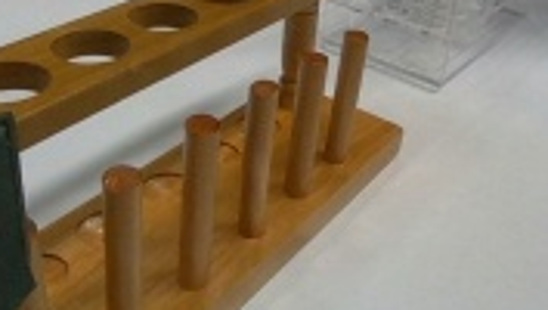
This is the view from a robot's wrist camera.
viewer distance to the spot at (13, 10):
16.3 in
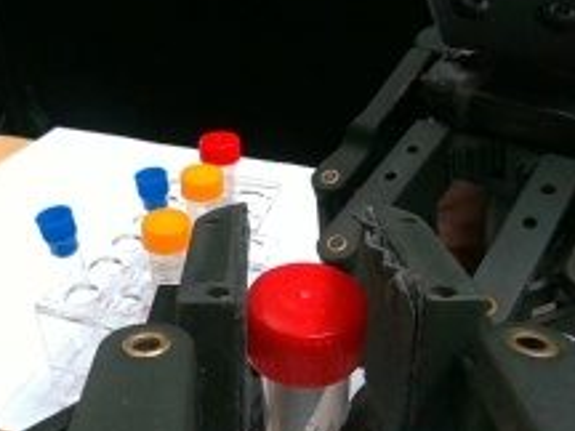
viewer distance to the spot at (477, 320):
2.9 in
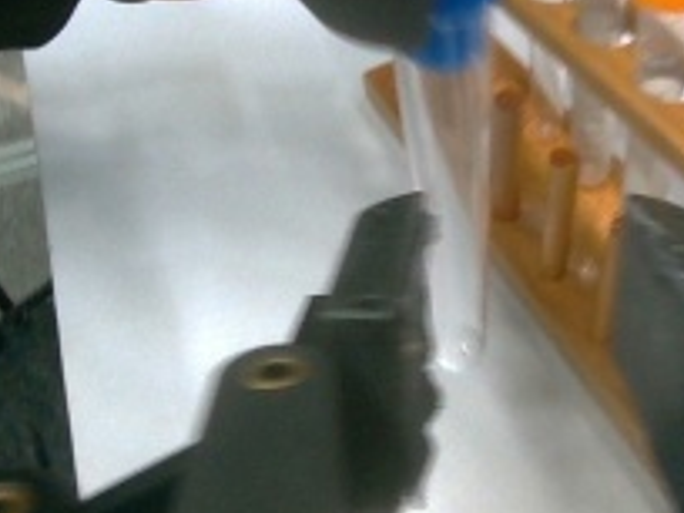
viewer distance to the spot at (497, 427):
9.4 in
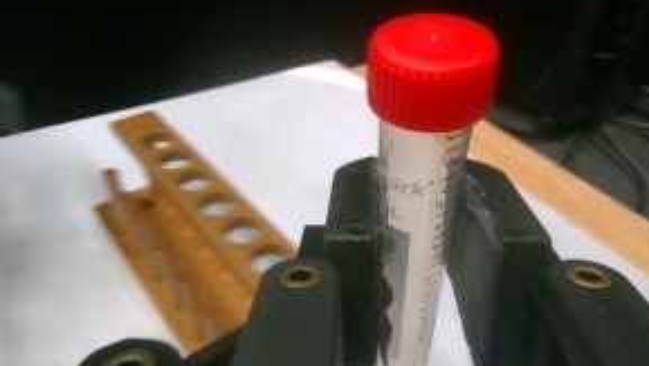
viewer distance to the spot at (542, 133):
63.0 in
